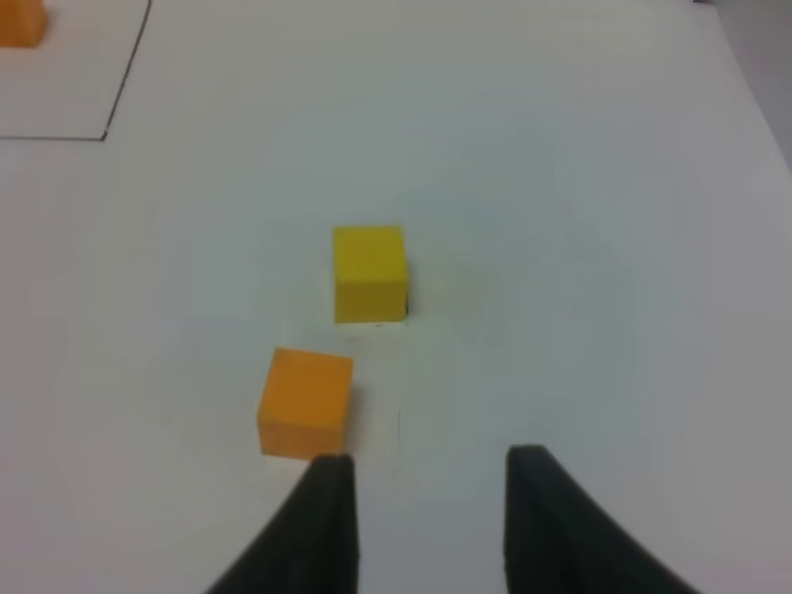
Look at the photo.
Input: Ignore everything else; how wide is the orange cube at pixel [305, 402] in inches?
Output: approx. 1.6 inches
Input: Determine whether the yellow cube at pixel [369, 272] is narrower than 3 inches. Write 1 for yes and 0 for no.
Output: 1
